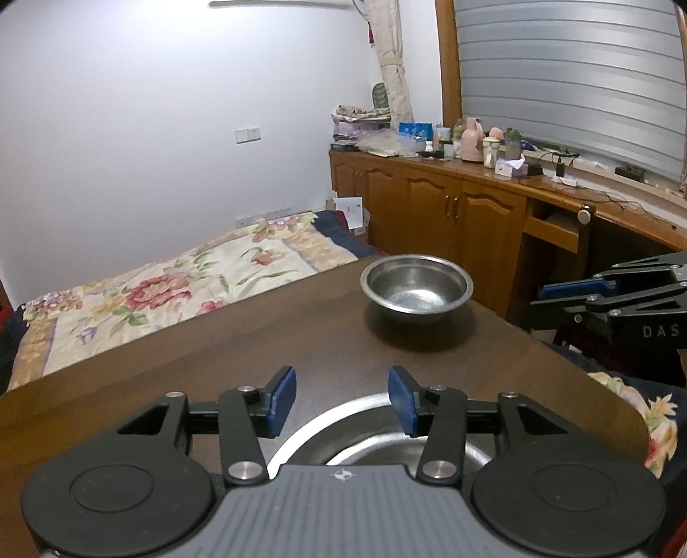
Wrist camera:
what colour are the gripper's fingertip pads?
The fingertip pads are blue.

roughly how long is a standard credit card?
About 8.6 cm

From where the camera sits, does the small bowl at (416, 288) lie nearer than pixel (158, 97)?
Yes

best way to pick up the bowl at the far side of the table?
Pinch the rim, keep it level

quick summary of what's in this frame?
A black gripper reaches over a brown table with round metal dishes on it, in a room with floral bedding, a wooden cabinet and a window with closed blinds.

